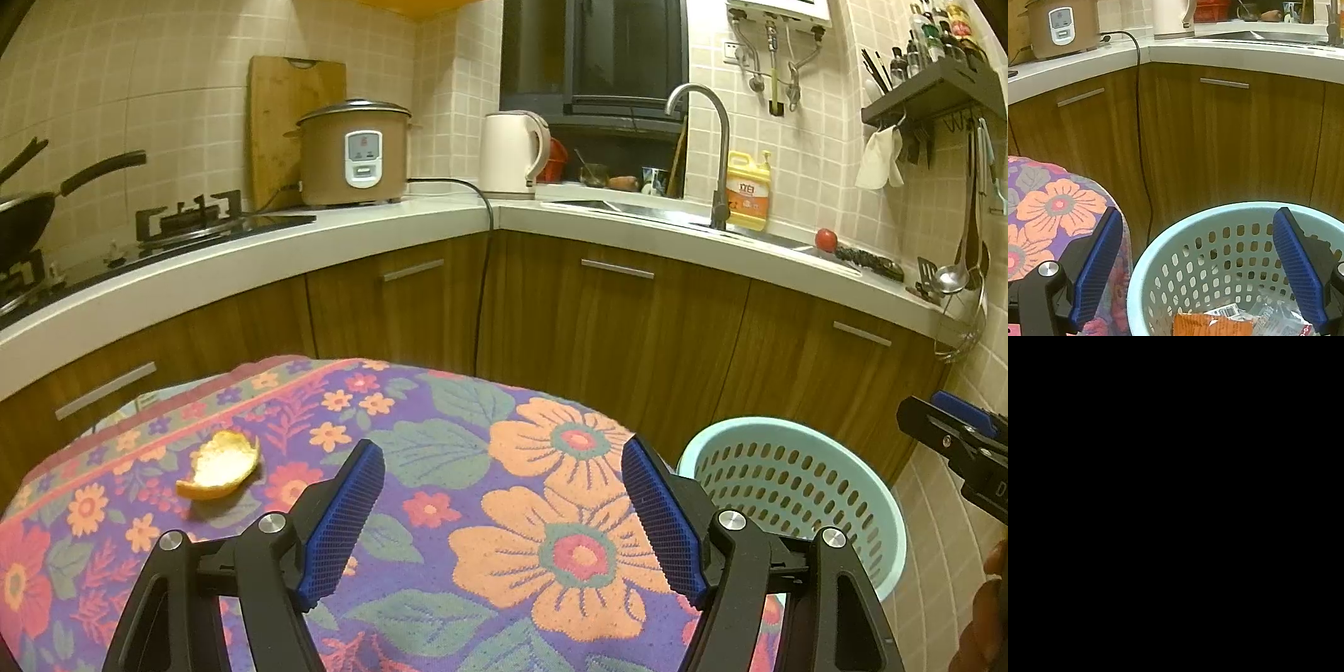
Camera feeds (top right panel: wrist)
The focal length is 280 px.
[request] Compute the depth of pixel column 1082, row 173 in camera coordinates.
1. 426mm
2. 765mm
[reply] 2
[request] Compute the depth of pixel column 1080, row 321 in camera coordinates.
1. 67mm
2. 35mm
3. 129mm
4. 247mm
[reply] 1
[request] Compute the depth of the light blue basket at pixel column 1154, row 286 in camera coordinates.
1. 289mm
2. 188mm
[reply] 1
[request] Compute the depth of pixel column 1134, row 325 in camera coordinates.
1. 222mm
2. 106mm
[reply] 1
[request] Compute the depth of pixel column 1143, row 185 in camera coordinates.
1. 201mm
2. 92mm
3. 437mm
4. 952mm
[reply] 4
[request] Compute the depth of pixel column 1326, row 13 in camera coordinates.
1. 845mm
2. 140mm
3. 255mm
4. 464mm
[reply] 1
